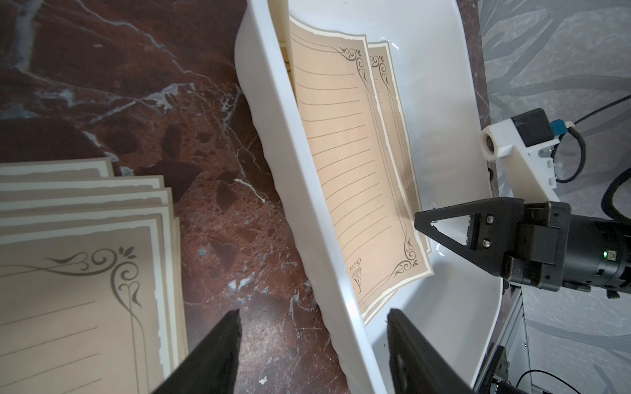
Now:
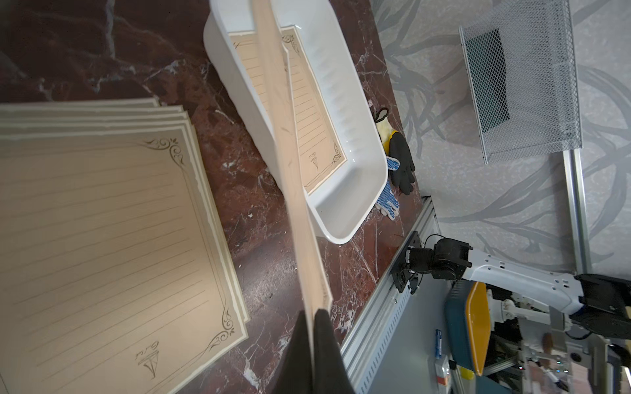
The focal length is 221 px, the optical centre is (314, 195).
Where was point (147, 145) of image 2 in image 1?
[57, 267]
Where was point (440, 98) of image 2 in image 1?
[565, 162]
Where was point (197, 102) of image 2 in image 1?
[202, 164]
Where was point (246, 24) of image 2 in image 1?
[318, 31]
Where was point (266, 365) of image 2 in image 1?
out of view
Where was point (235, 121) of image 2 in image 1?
[267, 197]
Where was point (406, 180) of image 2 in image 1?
hidden
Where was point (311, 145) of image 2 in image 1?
[385, 232]
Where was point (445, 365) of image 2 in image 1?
out of view
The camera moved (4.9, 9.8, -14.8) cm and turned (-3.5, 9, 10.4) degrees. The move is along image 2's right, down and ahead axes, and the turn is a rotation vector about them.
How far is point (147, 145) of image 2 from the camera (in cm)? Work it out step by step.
In image 1: (57, 267)
Lens distortion: small
With the camera's turn undone = (57, 267) rotated by (3.5, -9, -10.4) degrees = (-12, 324)
Disparity in y = 324 - 145 = 179 px
Pixels from centre = 324 - 195 = 129 px
Depth = (focal length * move down - pixels from centre * move ahead) / disparity = (221 * 9.8 - 129 * (-14.8)) / 179 = (2165.8 - (-1909.2)) / 179 = 4075 / 179 = 22.8 cm
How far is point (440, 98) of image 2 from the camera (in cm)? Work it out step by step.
In image 1: (565, 162)
Lens distortion: small
With the camera's turn undone = (565, 162) rotated by (3.5, -9, -10.4) degrees = (491, 117)
Disparity in x = 491 - 440 = 51 px
Pixels from centre = 491 - 314 = 177 px
Depth = (focal length * move right - pixels from centre * move ahead) / disparity = (221 * 4.9 - 177 * (-14.8)) / 51 = (1082.9 - (-2619.6)) / 51 = 3702.5 / 51 = 72.6 cm
